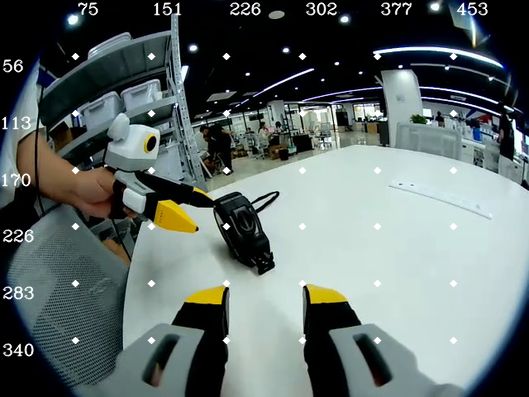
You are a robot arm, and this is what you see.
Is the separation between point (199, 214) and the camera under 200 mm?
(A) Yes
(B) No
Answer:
(B)
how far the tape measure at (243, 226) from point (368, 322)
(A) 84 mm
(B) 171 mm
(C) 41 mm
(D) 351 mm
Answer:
(B)
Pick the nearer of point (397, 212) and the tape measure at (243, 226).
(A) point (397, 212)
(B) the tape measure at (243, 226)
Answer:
(B)
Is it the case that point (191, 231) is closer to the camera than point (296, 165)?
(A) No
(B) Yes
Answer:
(B)
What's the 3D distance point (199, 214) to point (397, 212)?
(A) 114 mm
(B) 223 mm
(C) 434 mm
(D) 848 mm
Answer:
(C)
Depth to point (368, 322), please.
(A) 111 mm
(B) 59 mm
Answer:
(A)
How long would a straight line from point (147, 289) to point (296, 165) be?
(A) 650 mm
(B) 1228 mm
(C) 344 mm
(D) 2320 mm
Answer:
(A)
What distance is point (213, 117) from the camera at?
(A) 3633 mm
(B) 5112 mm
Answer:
(B)
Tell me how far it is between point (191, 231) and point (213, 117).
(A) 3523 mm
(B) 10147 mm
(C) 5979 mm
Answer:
(C)
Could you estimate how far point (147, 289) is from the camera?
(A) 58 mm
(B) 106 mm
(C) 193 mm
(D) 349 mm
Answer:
(C)
